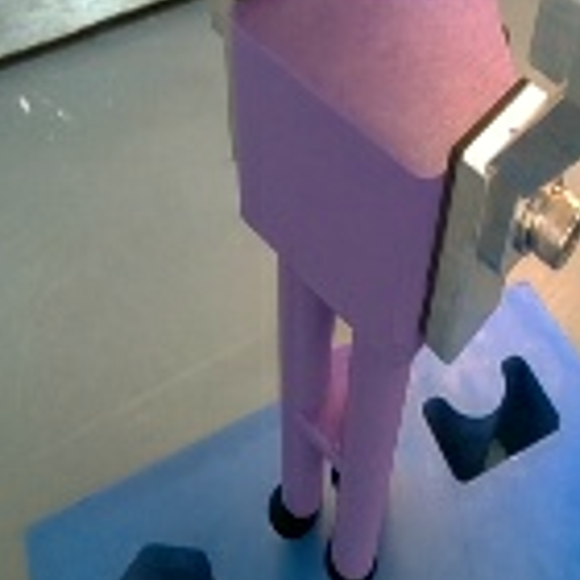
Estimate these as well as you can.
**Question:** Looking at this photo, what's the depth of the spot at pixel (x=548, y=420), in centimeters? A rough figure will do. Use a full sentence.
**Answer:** The spot at pixel (x=548, y=420) appears at a camera distance of 27 centimeters.

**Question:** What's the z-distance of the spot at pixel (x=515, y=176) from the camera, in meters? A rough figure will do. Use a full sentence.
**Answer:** From the viewpoint of this photo, the spot at pixel (x=515, y=176) is 0.12 meters away.

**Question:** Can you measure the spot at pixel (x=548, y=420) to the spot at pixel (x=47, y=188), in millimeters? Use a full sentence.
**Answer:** Going straight from the spot at pixel (x=548, y=420) to the spot at pixel (x=47, y=188) covers 319 millimeters.

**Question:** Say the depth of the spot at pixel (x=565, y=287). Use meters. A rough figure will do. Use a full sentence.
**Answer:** The distance from the camera to the spot at pixel (x=565, y=287) is 0.37 meters.

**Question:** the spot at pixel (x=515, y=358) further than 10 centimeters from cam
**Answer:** Yes

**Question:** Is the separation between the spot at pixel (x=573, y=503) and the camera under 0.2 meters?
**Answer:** No

